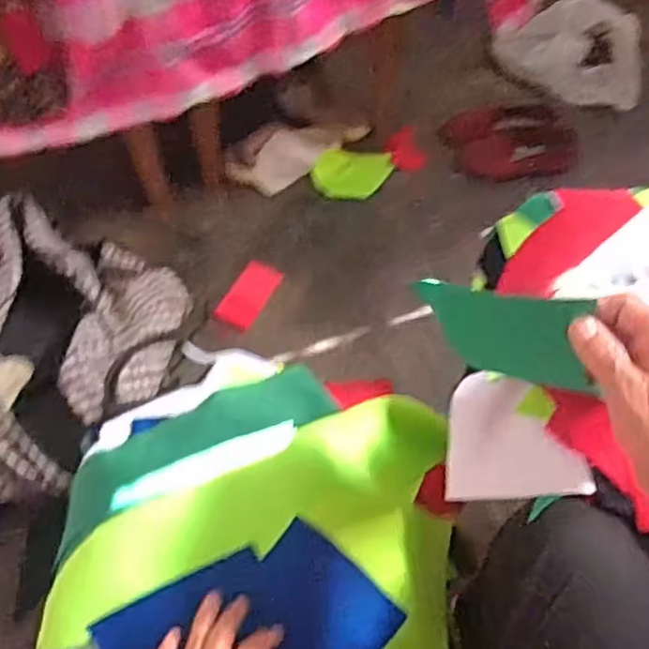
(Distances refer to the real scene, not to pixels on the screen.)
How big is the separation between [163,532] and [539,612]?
317 millimetres

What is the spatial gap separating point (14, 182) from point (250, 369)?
63.7 cm

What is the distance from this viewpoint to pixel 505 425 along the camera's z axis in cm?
56.4

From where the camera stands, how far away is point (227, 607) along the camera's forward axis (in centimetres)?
54.8

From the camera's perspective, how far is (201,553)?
593 millimetres

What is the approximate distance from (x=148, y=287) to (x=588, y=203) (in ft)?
2.259

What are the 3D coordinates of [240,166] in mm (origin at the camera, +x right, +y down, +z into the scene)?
(-158, -297, 1284)

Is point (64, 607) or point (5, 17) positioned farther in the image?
point (5, 17)

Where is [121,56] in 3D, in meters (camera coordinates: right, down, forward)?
(-0.270, -0.356, 0.910)

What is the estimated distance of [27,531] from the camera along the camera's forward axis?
2.922ft

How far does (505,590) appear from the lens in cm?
54.5

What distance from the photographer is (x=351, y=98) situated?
134.1cm

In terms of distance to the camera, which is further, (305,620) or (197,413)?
(197,413)

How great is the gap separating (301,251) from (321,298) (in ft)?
0.369

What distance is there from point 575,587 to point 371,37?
110.4cm

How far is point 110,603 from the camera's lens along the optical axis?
1.897ft

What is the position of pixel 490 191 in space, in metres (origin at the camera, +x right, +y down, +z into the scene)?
(0.330, -0.264, 1.362)

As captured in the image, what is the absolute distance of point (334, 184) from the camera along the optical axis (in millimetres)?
1323

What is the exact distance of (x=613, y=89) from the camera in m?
1.503

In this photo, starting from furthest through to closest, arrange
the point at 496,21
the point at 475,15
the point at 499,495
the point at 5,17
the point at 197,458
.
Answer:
the point at 475,15 → the point at 496,21 → the point at 5,17 → the point at 197,458 → the point at 499,495

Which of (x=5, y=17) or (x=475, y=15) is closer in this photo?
(x=5, y=17)

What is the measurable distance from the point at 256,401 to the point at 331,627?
212 mm

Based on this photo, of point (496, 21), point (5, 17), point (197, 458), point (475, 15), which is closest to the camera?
point (197, 458)
